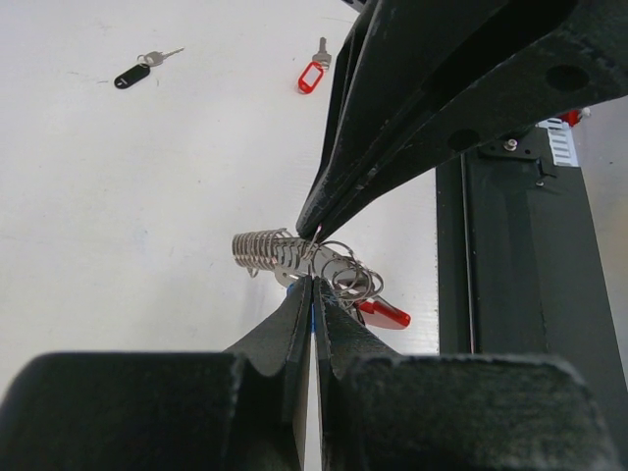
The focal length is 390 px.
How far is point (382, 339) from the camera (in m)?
0.352
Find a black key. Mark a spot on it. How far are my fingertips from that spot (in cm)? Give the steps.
Where the fingertips would meet: pixel (311, 286), depth ≈ 14.9 cm
Black key: pixel (140, 71), depth ≈ 47.9 cm
Forward = object depth - fingertip depth = 47.9 - 14.9 = 33.0 cm
Right of the fingertips ≈ -21.8 cm
Down from the fingertips ≈ -23.1 cm
Straight-line distance = √(forward² + right² + down²) = √(33.0² + (-21.8)² + (-23.1)²) = 45.8 cm
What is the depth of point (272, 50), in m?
0.506
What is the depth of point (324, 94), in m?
0.475
